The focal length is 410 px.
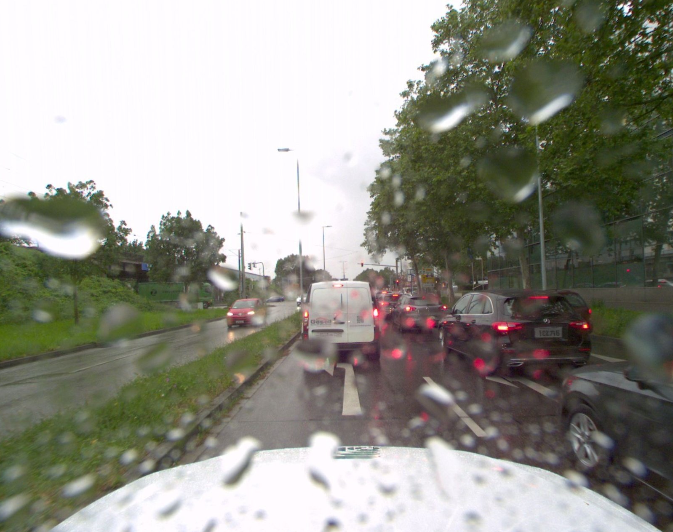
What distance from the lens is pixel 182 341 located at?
1545 cm

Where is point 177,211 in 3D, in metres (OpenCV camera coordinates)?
(-13.59, -4.50, 35.56)

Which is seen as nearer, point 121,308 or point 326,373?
point 326,373

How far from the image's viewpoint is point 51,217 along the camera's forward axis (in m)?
19.8

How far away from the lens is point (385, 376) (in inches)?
329

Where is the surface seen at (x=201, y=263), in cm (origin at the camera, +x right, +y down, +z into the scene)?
(-1127, -9, 3449)

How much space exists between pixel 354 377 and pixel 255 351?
7.51 ft

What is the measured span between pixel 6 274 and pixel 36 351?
59.5 ft

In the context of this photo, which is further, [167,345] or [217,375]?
[167,345]

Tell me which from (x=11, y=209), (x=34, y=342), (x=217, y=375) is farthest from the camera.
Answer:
(x=11, y=209)

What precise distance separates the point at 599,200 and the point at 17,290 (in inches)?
1289

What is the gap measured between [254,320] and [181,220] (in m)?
16.9

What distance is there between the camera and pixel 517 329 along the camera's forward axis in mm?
6742

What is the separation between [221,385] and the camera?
5924 mm

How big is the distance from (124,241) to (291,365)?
58.8ft

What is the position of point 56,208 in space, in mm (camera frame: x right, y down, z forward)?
(-14065, -2800, 20887)

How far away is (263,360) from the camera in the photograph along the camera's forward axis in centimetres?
834

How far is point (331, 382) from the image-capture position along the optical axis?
852 cm

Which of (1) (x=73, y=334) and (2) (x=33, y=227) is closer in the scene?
(1) (x=73, y=334)

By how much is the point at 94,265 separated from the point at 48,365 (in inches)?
444

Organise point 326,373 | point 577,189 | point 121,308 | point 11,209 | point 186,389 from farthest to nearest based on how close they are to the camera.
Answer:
point 11,209, point 121,308, point 577,189, point 326,373, point 186,389

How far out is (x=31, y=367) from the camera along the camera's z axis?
12.9 metres

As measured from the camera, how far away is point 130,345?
61.0 feet
